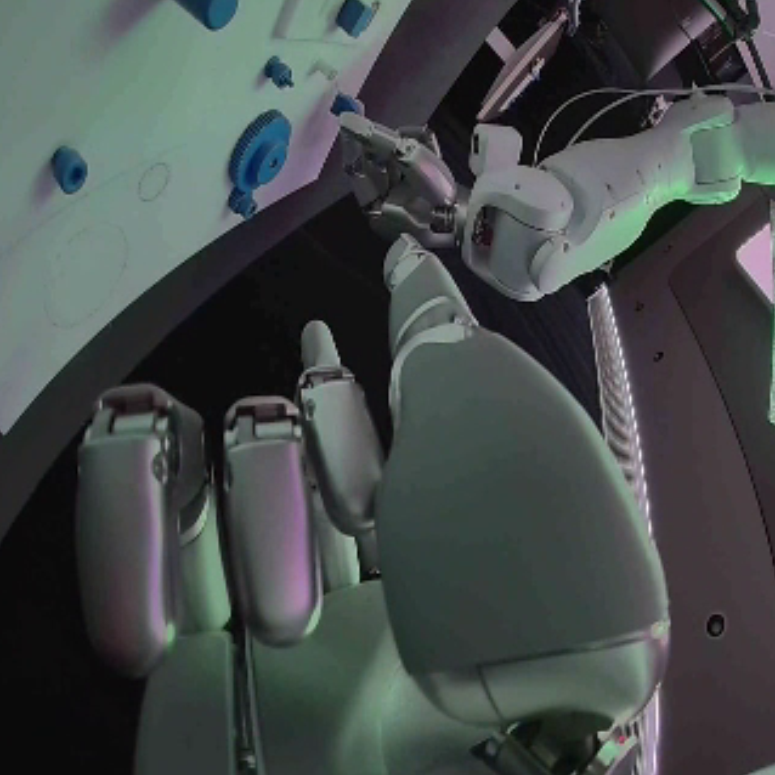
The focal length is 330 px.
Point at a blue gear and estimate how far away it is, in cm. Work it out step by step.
Location: (261, 154)
Edge pixels: (234, 207), (280, 113)
Size in pixels = sqrt((280 - 234)**2 + (207 - 113)**2) = 105 px
Actual size ~ 7.5 cm
Depth = focal length * actual size / size in pixels = 330 * 7.5 / 105 = 23.6 cm
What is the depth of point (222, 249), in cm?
29.6
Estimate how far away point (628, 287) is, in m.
2.244
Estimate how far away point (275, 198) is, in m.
0.323
